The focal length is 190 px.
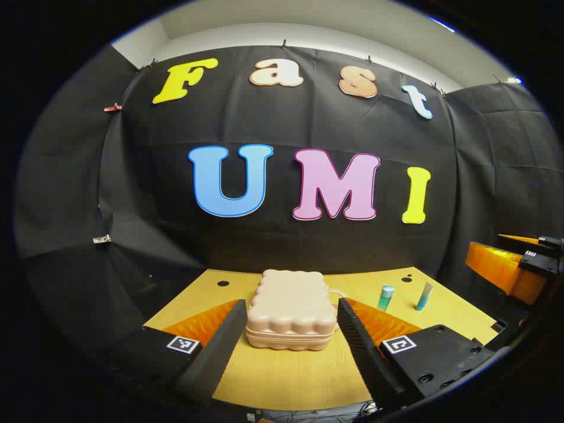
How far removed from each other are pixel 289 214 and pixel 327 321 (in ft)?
1.591

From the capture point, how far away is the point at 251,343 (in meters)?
0.378

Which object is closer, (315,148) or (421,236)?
(315,148)

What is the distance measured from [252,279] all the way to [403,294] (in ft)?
2.269

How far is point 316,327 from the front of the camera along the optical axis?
344 millimetres

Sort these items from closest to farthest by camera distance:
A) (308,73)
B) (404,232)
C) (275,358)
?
(275,358) < (308,73) < (404,232)

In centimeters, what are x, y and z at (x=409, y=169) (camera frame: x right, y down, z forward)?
(57.9, -22.6, 71.5)

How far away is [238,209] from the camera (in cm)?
73.0

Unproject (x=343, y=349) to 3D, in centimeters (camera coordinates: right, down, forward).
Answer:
(15.4, 41.3, 35.4)

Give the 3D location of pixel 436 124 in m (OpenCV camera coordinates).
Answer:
(0.856, -0.574, 0.688)

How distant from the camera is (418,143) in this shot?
27.55 inches

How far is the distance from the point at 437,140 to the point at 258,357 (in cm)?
130.4

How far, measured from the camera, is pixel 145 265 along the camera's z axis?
69.4 centimetres

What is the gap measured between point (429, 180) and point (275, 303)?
0.915 m

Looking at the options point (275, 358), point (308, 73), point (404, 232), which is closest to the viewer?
point (275, 358)

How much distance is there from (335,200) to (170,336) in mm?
731

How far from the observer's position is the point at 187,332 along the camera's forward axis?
79 mm

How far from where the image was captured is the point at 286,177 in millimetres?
714

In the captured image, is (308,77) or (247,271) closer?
(308,77)

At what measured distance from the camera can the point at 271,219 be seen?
29.70 inches

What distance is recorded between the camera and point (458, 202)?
72.8 centimetres

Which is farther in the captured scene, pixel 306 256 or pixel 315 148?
pixel 306 256

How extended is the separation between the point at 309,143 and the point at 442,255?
1.051 m
